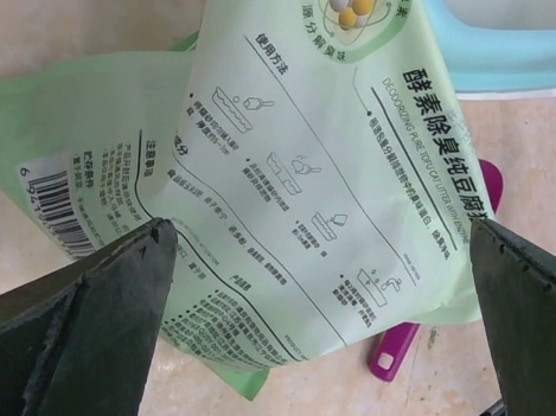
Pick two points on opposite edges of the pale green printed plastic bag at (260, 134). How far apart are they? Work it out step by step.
Physical size: about 21.8 cm
Opposite edges: (29, 215), (445, 70)
Size in pixels = sqrt((445 - 29)^2 + (215 - 70)^2) = 441 px
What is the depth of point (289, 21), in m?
0.19
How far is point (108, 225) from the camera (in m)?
0.23
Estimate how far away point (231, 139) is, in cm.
20.5
